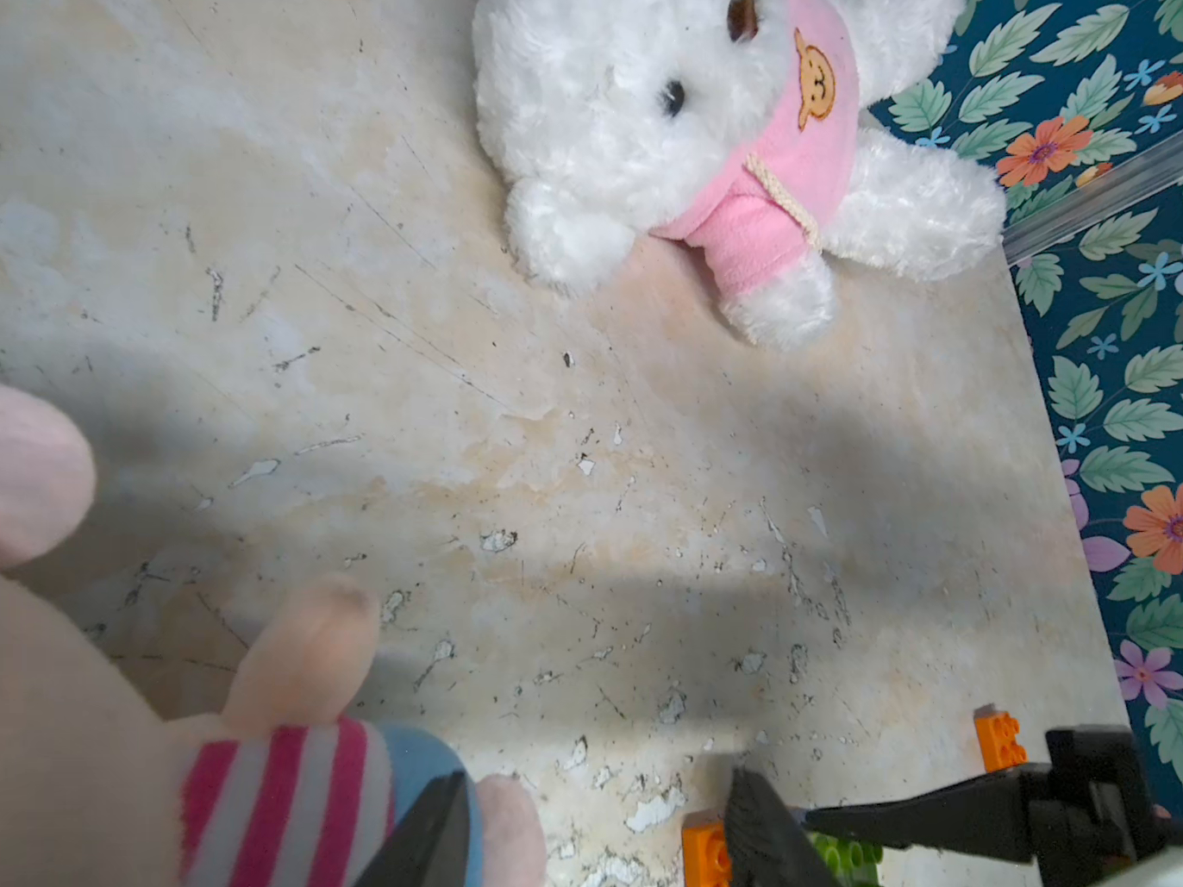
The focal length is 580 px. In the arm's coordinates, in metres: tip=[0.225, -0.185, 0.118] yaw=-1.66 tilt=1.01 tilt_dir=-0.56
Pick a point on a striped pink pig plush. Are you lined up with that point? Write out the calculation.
Striped pink pig plush: at (281, 815)
Going straight down, the gripper lands at: (397, 770)
Offset right in the image ≈ -0.041 m
Offset up in the image ≈ -0.004 m
Image right, in the arm's axes = (cos(yaw), sin(yaw)) = (cos(-1.66), sin(-1.66)) = (-0.089, -0.996)
Image up, in the arm's axes = (-sin(yaw), cos(yaw)) = (0.996, -0.089)
Move = offset right * image right + offset up * image up = -0.041 * (-0.089, -0.996) + (-0.004) * (0.996, -0.089) = (0.000, 0.041) m
New position = tip + move = (0.225, -0.185) + (0.000, 0.041) = (0.225, -0.144) m
Length of the move = sqrt(0.000^2 + 0.041^2) = 0.041 m
Lined up (within 0.02 m)? 0.041 >= 0.02, so no
